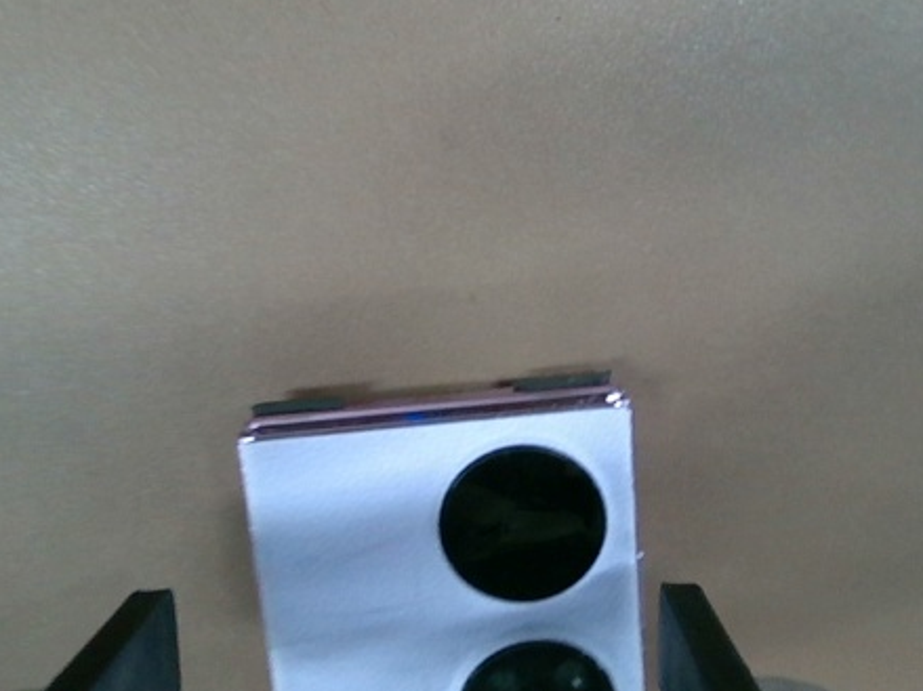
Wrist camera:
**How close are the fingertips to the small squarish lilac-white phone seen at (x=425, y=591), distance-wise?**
0.3 inches

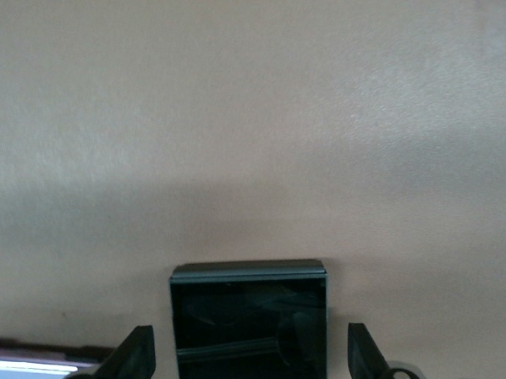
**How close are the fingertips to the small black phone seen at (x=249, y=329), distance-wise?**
0.6 inches

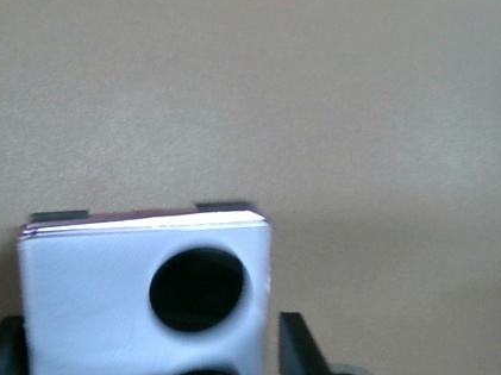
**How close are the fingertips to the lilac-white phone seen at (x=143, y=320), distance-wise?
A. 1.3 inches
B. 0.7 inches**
A.

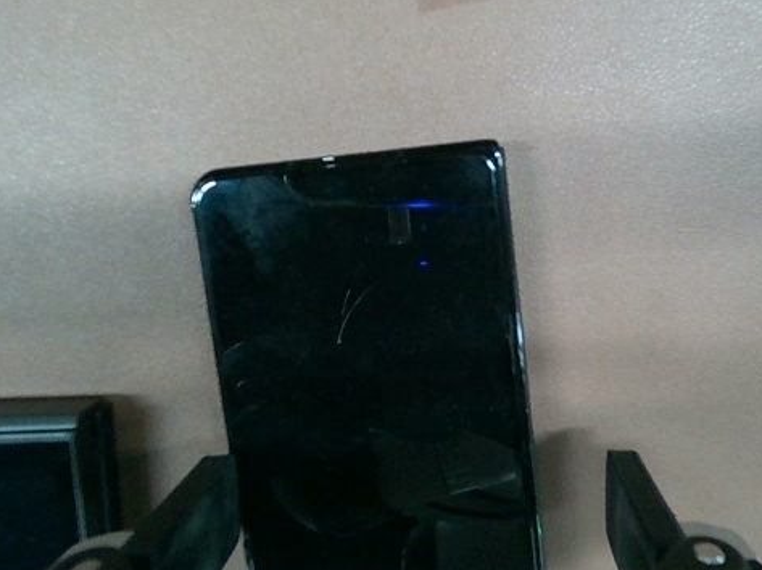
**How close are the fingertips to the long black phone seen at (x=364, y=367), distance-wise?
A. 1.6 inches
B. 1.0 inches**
A.

